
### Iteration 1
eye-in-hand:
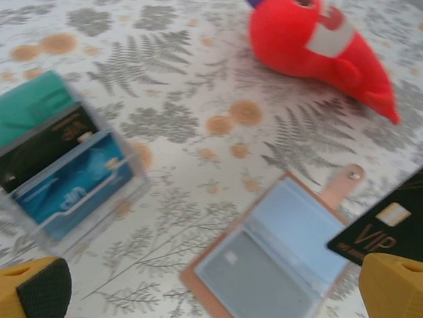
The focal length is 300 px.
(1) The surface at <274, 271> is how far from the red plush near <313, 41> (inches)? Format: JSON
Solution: {"answer_in": 9.7}
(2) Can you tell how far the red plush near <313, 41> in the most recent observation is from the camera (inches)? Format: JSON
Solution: {"answer_in": 13.0}
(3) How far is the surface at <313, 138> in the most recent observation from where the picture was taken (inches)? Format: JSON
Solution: {"answer_in": 14.2}

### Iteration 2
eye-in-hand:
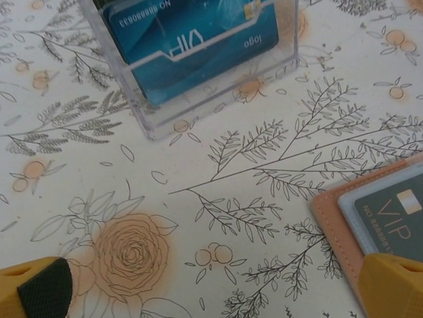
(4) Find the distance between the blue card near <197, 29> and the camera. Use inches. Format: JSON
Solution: {"answer_in": 6.3}
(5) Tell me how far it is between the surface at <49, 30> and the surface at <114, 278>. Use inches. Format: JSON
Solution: {"answer_in": 6.9}

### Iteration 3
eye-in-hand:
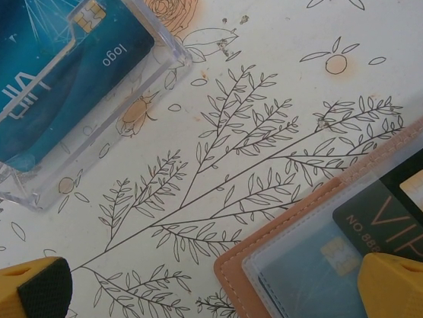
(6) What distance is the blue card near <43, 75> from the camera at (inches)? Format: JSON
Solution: {"answer_in": 4.7}
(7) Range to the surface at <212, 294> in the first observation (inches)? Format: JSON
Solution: {"answer_in": 9.8}
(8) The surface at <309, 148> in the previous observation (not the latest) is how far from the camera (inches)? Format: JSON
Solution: {"answer_in": 6.8}

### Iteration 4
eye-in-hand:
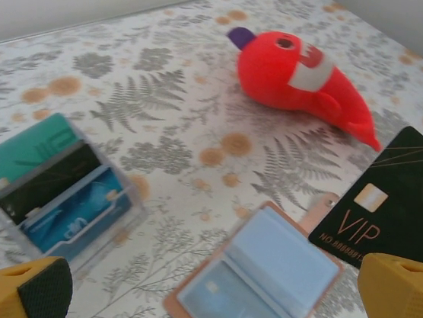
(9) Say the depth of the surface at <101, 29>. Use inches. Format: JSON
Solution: {"answer_in": 19.8}
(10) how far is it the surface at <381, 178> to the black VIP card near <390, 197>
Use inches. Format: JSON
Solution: {"answer_in": 0.4}

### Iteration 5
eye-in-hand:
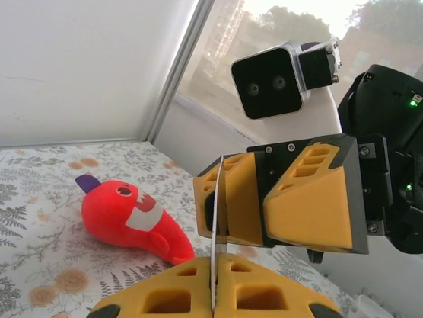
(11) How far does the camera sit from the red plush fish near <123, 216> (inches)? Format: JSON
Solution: {"answer_in": 17.0}
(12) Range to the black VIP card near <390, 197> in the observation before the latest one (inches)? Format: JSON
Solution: {"answer_in": 4.4}
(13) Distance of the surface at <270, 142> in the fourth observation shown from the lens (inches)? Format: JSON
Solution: {"answer_in": 15.9}

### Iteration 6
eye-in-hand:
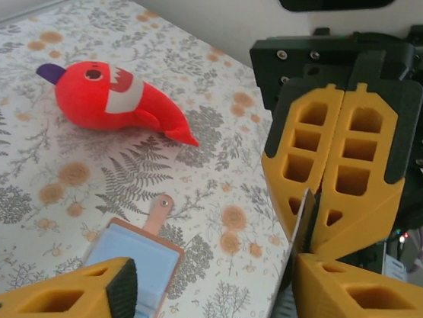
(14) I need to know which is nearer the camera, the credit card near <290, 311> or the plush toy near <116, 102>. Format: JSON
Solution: {"answer": "credit card"}
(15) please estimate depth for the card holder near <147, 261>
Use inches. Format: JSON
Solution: {"answer_in": 14.3}
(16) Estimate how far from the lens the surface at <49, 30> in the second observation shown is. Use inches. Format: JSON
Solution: {"answer_in": 8.2}
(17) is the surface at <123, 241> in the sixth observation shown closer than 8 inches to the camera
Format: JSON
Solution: {"answer": false}
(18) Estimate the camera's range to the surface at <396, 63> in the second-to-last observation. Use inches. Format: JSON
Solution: {"answer_in": 26.1}
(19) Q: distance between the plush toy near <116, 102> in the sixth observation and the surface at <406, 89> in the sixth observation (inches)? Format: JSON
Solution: {"answer_in": 14.6}
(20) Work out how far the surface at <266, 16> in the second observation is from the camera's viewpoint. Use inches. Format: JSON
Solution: {"answer_in": 6.8}
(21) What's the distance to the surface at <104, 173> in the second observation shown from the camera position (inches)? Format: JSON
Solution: {"answer_in": 6.8}
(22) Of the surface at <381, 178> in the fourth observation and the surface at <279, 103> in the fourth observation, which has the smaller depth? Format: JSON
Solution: {"answer": "surface at <381, 178> in the fourth observation"}
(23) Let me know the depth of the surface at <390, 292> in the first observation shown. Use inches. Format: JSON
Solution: {"answer_in": 3.1}
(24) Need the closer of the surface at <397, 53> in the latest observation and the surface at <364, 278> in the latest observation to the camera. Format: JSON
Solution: {"answer": "surface at <364, 278> in the latest observation"}
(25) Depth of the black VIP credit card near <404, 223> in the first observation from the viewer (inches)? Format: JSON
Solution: {"answer_in": 4.5}
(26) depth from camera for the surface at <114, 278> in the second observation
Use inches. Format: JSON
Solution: {"answer_in": 6.0}
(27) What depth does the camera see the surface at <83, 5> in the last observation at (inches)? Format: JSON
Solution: {"answer_in": 26.8}
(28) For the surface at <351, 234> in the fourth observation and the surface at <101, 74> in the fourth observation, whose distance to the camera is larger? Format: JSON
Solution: {"answer": "surface at <101, 74> in the fourth observation"}
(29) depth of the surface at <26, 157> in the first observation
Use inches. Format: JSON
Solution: {"answer_in": 9.1}
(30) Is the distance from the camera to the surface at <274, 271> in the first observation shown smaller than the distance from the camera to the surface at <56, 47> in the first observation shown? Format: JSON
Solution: {"answer": true}
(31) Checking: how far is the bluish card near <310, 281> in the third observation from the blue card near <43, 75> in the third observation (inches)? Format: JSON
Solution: {"answer_in": 5.0}
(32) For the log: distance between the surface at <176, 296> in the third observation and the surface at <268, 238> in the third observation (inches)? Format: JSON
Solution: {"answer_in": 1.7}
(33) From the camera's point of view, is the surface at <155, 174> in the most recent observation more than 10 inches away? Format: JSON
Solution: {"answer": true}
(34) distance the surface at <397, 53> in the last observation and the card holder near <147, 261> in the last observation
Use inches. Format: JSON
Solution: {"answer_in": 13.1}
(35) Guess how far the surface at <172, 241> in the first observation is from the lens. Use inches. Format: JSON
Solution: {"answer_in": 10.7}
